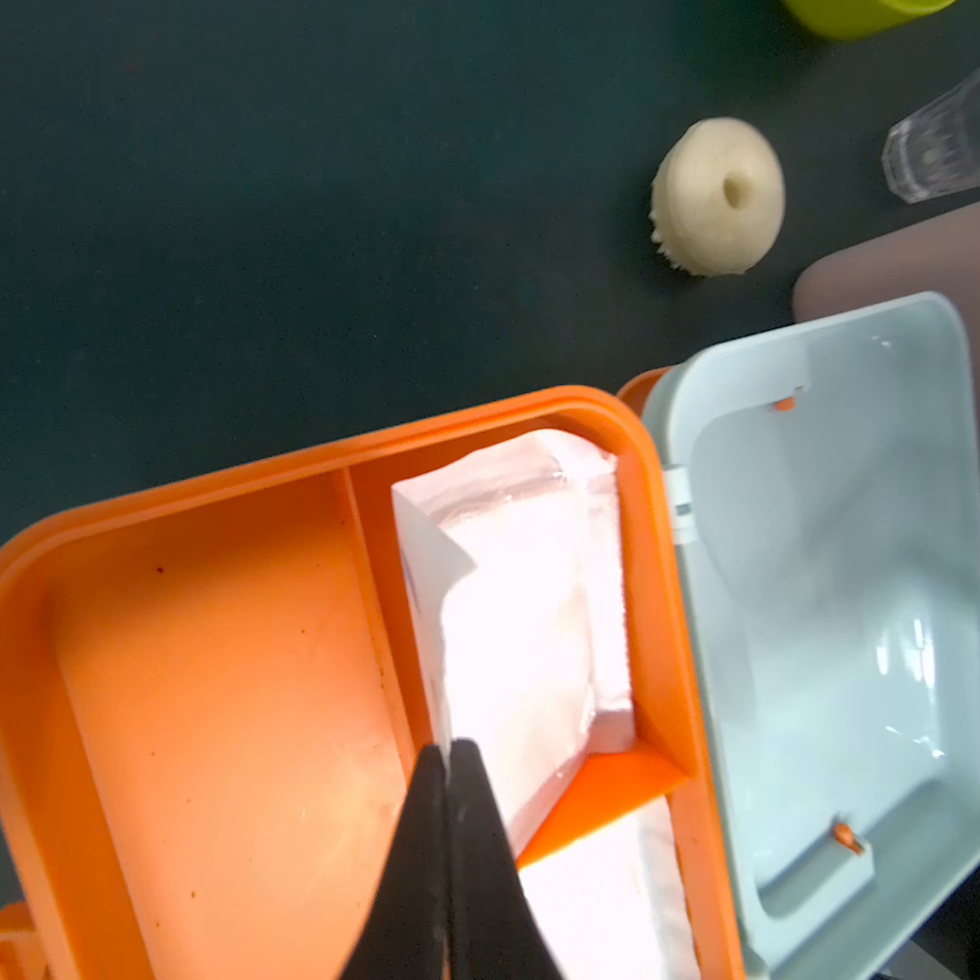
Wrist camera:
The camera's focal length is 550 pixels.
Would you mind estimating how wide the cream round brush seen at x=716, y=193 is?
6.7cm
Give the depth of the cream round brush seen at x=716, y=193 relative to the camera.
26.0cm
